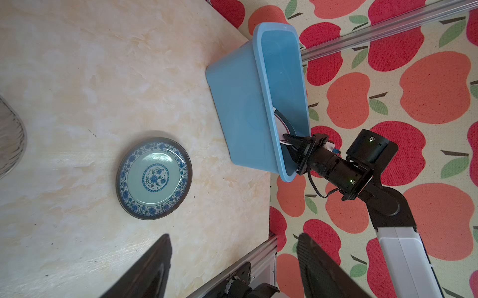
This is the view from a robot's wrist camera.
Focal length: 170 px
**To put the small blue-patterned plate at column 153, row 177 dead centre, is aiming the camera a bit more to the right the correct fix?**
No

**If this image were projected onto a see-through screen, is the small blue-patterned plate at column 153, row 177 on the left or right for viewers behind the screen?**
Right

